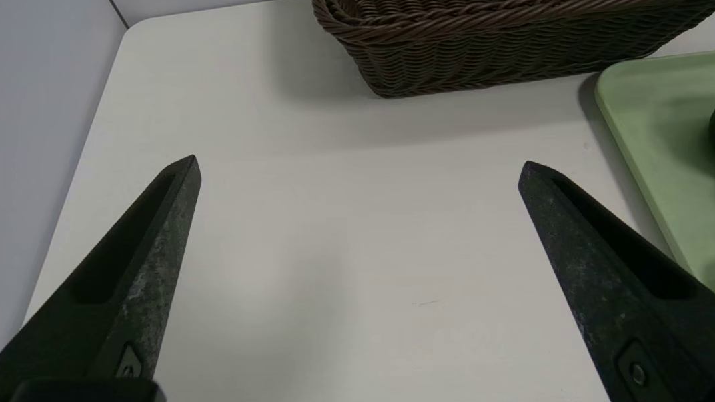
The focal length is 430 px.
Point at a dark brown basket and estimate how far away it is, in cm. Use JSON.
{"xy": [455, 16], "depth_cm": 25.8}
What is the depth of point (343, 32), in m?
0.266
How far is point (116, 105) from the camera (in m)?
0.407
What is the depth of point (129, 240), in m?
0.086
